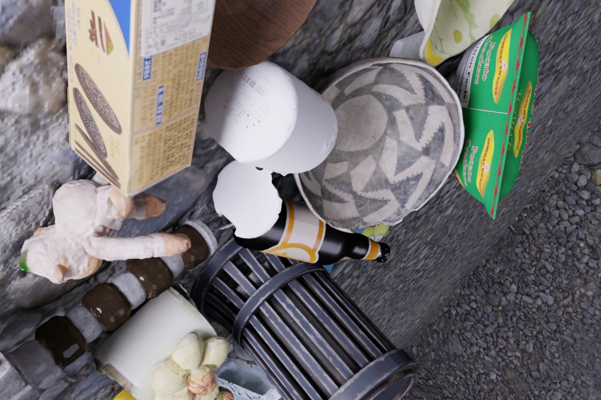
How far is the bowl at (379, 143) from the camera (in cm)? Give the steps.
Endpoints: (379, 58), (379, 225)
Actual size ≈ 16.7 cm
Size in the image = 225 - 58 = 167 px
Focal length ≈ 590 px
Depth = focal length · actual size / size in the image = 590 · 16.7 / 167 = 59.0 cm
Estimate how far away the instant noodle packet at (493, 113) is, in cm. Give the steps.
Endpoints: (524, 13), (492, 218)
Actual size ≈ 24.1 cm
Size in the image = √((524 - 492)² + (218 - 13)²) = 207 px
Depth = focal length · actual size / size in the image = 590 · 24.1 / 207 = 68.7 cm
